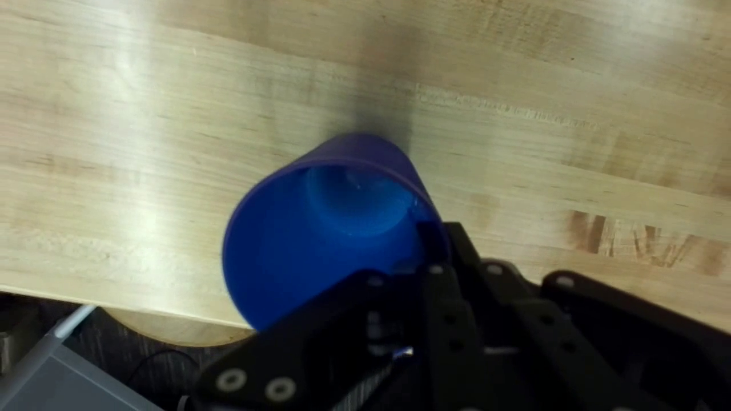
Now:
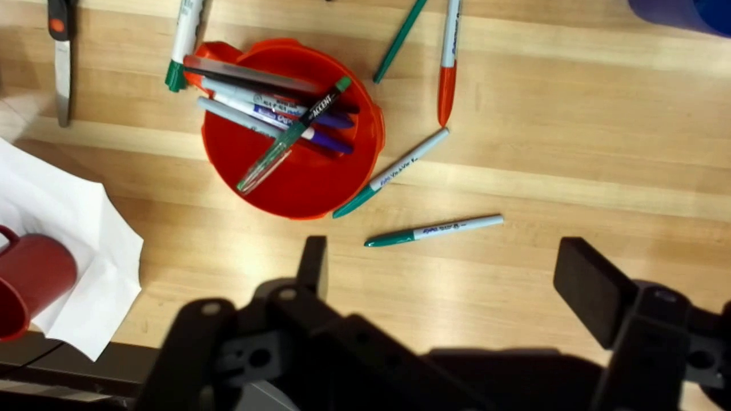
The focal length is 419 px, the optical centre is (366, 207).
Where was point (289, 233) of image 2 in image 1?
out of view
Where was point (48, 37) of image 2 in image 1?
out of view
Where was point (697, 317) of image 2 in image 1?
on the gripper
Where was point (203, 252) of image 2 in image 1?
out of view
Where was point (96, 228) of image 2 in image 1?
out of view
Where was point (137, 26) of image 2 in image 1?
out of view
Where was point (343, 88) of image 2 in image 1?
out of view
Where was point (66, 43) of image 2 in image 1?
out of view
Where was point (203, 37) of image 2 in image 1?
out of view
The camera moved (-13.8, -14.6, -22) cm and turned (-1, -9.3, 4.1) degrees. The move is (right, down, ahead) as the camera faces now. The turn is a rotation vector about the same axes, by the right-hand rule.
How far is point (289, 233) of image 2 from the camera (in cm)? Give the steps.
In image 1: out of view, so can't triangulate
Depth ≈ 45.3 cm
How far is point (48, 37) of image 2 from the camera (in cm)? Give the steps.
In image 1: out of view, so can't triangulate
Depth ≈ 39.1 cm
